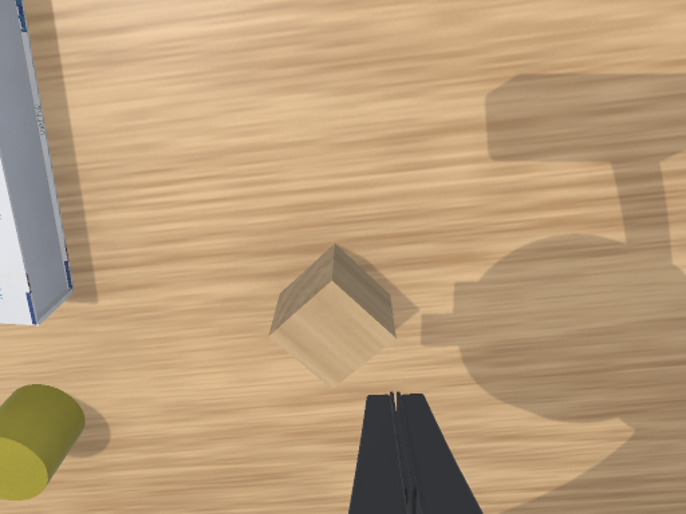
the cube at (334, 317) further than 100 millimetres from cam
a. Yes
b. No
a.

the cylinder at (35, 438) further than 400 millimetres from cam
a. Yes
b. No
b.

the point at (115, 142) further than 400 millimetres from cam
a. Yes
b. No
b.

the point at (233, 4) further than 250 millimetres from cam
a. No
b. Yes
a.

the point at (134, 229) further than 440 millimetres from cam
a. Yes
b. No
b.

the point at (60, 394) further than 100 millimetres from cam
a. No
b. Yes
b.

